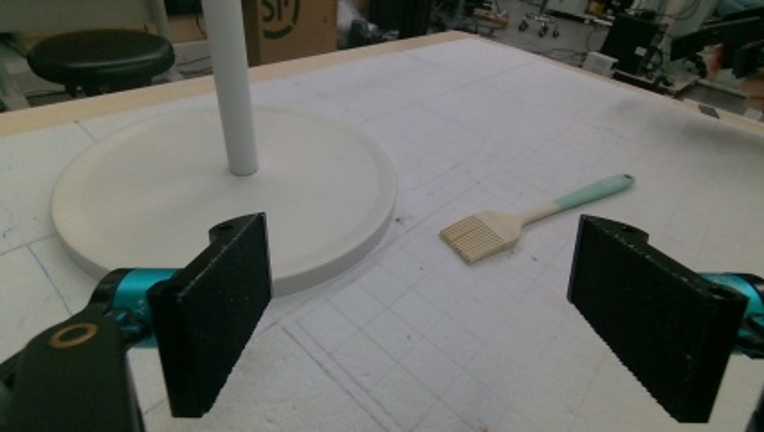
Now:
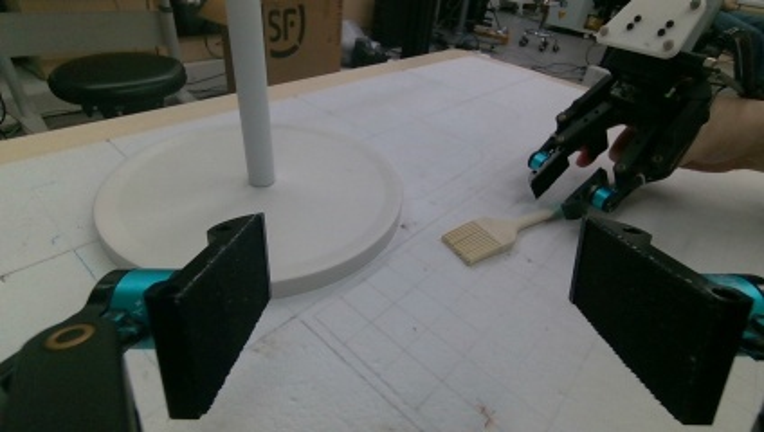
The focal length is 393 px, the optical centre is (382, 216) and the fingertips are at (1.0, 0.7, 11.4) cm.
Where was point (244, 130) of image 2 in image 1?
[222, 113]
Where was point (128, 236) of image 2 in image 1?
[90, 230]
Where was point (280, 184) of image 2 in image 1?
[263, 173]
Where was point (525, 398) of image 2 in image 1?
[531, 418]
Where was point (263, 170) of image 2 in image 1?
[245, 157]
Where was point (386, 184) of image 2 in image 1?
[380, 173]
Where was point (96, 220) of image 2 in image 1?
[54, 211]
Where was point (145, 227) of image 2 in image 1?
[109, 220]
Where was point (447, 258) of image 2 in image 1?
[446, 256]
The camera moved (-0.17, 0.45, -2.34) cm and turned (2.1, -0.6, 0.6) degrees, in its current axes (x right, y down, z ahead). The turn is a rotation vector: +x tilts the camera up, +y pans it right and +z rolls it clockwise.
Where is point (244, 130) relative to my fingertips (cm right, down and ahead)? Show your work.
In image 1: (222, 113)
Lens distortion: small
With the camera's turn undone = (222, 113) rotated by (-2.1, 0.6, -0.6) degrees = (227, 130)
Shift in x = 227 - 244 = -17 px
Pixels from centre = 227 - 382 = -155 px
Depth = (focal length * move right - pixels from centre * move ahead) / shift = (393 * (-0.17) - (-155) * (-2.34)) / (-17) = (-66.81 - 362.7) / (-17) = -429.51 / (-17) = 25.3 cm
Right of the camera = (x - centre x) * depth / focal length = (244 - 382) * 25.3 / 393 = -8.9 cm
Down from the camera = (y - centre y) * depth / focal length = (130 - 216) * 25.3 / 393 = -5.5 cm
Offset = (right, down, depth) - fingertips = (-8.9, -5.5, 25.3) - (1.0, 0.7, 11.4) = (-9.9, -6.2, 13.9) cm
Would closing now pinch that exact spot? no
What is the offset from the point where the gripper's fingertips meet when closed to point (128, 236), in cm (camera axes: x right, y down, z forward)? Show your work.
In image 1: (90, 230)
Lens distortion: small
With the camera's turn undone = (90, 230) rotated by (-2.1, 0.6, -0.6) degrees = (96, 247)
Shift in x = 96 - 128 = -32 px
Pixels from centre = 96 - 382 = -286 px
Depth = (focal length * move right - pixels from centre * move ahead) / shift = (393 * (-0.17) - (-286) * (-2.34)) / (-32) = (-66.81 - 669.24) / (-32) = -736.05 / (-32) = 23.0 cm
Right of the camera = (x - centre x) * depth / focal length = (128 - 382) * 23.0 / 393 = -14.9 cm
Down from the camera = (y - centre y) * depth / focal length = (236 - 216) * 23.0 / 393 = 1.2 cm
Offset = (right, down, depth) - fingertips = (-14.9, 1.2, 23.0) - (1.0, 0.7, 11.4) = (-15.9, 0.5, 11.6) cm
Would closing now pinch that exact spot? no
